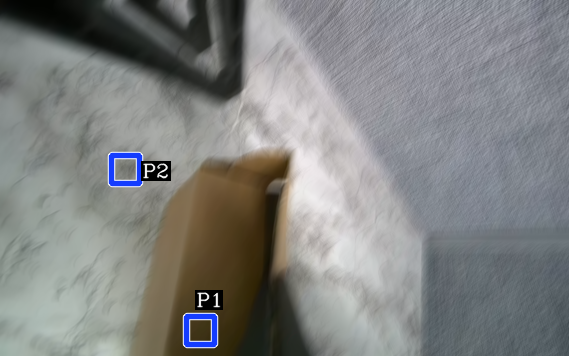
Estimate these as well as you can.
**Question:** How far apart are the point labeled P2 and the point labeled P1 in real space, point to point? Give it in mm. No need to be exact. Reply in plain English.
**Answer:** The estimated distance from the point labeled P1 to the point labeled P2 is 190mm.

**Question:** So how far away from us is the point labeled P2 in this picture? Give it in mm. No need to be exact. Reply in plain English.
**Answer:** The camera is separated from the point labeled P2 by 218mm.

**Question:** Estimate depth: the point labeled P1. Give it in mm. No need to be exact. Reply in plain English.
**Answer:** The point labeled P1 sits 99mm from the camera.

